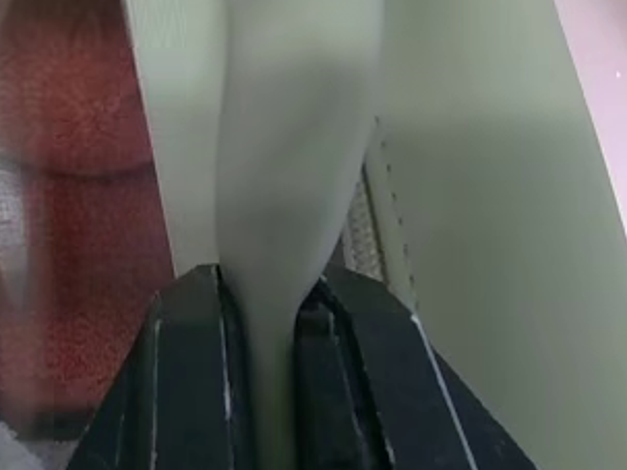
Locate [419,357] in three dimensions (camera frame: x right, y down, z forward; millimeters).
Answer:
(9, 11, 76)

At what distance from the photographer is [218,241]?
0.092 meters

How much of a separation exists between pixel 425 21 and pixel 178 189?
0.044 meters

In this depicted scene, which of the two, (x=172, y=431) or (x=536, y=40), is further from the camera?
(x=536, y=40)

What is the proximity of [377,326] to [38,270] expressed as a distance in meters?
0.065

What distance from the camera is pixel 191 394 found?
6.8 centimetres

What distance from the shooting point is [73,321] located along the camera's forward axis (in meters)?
0.120

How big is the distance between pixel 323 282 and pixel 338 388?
1.7cm

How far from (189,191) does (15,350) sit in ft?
0.145

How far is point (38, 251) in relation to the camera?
12.3 cm

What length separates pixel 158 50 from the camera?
10.3 centimetres

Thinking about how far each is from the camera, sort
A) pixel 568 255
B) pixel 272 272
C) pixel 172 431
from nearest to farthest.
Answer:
pixel 172 431 → pixel 272 272 → pixel 568 255

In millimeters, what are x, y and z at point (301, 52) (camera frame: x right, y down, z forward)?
(-1, -21, 93)

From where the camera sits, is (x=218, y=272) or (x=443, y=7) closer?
(x=218, y=272)

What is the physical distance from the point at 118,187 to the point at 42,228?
0.60 inches

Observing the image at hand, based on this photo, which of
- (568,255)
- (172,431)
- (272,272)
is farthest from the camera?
(568,255)

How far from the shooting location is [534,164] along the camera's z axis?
0.111 meters

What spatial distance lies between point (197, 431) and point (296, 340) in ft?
0.058

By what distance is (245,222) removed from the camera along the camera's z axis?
89 millimetres

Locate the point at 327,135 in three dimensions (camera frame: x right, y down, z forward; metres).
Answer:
(0.001, -0.011, 0.090)

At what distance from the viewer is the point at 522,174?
0.111 meters

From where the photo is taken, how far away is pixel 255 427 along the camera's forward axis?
0.074 m

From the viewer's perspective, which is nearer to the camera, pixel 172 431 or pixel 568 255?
pixel 172 431
